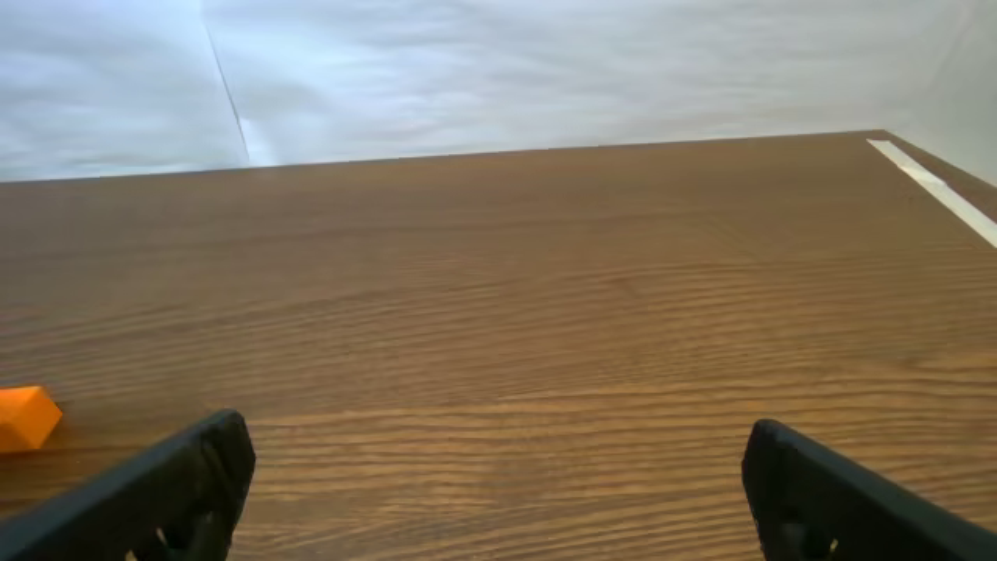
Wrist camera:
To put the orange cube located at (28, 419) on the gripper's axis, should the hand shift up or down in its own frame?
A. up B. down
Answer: B.
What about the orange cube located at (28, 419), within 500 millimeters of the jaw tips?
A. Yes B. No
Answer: A.
